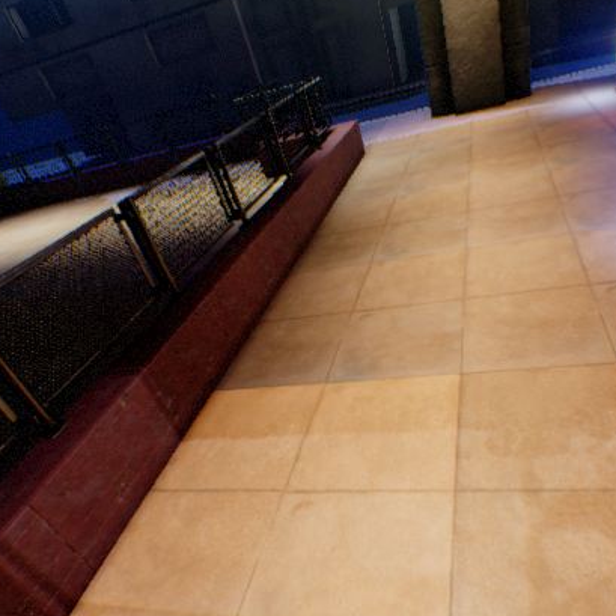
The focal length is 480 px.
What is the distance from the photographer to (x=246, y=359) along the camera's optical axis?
6451 millimetres

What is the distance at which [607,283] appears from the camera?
212 inches

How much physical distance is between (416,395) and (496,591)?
2.12 m

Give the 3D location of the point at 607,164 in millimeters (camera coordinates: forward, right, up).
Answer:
(8428, 5452, 2571)

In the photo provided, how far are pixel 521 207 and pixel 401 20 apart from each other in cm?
2355

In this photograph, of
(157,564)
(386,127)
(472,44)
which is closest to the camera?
(157,564)

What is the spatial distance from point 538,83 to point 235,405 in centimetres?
1699

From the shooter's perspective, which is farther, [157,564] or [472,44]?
[472,44]

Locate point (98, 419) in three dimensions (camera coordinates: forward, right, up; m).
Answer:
(4.45, -1.83, -1.01)

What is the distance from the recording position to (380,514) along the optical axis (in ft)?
12.2

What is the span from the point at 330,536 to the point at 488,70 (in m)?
14.7

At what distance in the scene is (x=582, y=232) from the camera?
6.61 meters

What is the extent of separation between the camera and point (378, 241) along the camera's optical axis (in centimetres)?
852

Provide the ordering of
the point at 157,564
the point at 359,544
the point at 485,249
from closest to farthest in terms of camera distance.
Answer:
the point at 359,544 → the point at 157,564 → the point at 485,249

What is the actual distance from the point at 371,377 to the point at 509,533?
7.75ft

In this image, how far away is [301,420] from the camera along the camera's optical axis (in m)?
5.01

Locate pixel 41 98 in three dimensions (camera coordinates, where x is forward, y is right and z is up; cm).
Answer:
(3213, -1562, 1227)

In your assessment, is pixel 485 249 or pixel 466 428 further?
pixel 485 249

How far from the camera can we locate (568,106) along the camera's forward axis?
41.2 feet

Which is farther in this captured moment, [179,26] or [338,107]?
[179,26]

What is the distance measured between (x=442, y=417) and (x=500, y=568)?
5.12 ft

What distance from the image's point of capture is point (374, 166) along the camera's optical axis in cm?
1293

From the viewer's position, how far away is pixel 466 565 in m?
3.11
